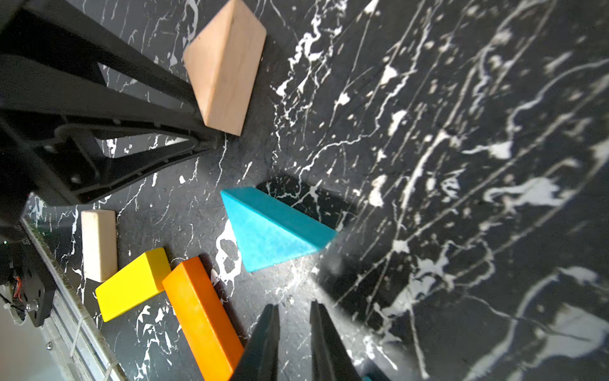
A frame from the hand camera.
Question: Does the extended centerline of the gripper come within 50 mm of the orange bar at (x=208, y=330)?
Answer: No

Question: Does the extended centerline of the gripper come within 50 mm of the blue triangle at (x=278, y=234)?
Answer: Yes

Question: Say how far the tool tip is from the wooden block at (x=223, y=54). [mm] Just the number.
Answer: 120

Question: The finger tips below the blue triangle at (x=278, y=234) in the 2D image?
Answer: Yes

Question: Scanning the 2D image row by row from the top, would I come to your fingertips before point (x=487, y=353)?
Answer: Yes

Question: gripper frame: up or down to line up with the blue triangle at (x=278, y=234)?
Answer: up

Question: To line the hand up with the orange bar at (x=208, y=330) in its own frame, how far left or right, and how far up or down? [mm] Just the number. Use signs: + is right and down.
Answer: -56, 45

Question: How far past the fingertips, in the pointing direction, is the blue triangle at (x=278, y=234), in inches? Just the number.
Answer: 0.5

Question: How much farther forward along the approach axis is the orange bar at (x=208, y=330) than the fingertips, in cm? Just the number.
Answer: 2.2

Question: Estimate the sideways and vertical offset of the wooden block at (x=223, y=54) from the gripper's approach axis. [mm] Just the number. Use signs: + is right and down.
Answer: -37, -98

